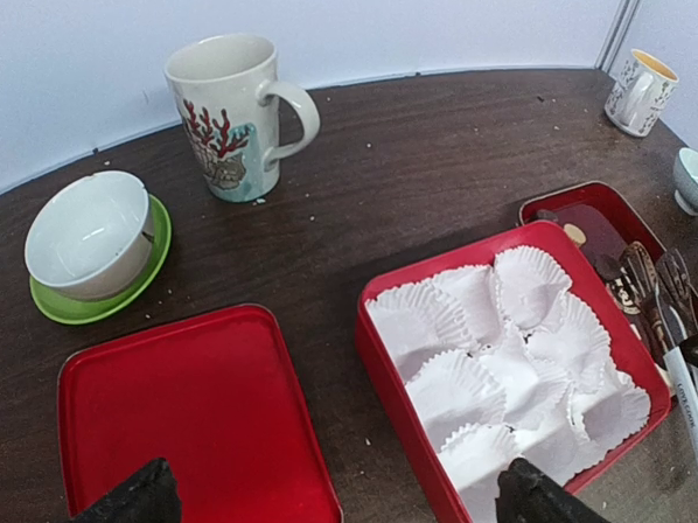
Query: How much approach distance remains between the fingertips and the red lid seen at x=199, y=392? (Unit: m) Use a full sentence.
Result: Counting only the direction the gripper points, the red lid seen at x=199, y=392 is ahead of the jaw tips by 0.145 m.
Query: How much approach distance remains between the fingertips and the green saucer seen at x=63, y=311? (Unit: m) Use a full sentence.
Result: Counting only the direction the gripper points, the green saucer seen at x=63, y=311 is ahead of the jaw tips by 0.181 m.
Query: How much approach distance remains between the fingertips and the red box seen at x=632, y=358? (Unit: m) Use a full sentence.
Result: Counting only the direction the gripper points, the red box seen at x=632, y=358 is ahead of the jaw tips by 0.131 m.
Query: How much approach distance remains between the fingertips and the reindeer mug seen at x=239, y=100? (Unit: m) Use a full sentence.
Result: Counting only the direction the gripper points, the reindeer mug seen at x=239, y=100 is ahead of the jaw tips by 0.235 m.
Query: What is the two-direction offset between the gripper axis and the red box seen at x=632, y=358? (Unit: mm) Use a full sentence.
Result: The alignment correction needed for the red box seen at x=632, y=358 in gripper coordinates is 224 mm to the right and 64 mm down.
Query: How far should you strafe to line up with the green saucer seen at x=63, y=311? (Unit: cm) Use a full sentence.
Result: The side-to-side move that centers the gripper on the green saucer seen at x=63, y=311 is 23.5 cm to the left.
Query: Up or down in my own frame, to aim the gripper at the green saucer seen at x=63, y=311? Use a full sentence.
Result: In the tool frame, the vertical direction toward the green saucer seen at x=63, y=311 is down.
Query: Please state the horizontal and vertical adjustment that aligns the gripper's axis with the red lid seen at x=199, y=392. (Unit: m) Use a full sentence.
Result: To line the gripper up with the red lid seen at x=199, y=392 in its own frame, it should move 0.101 m to the left and 0.095 m down.
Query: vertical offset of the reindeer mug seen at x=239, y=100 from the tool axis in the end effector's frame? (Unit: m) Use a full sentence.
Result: The gripper's vertical error to the reindeer mug seen at x=239, y=100, expressed in its own frame, is 0.101 m up.
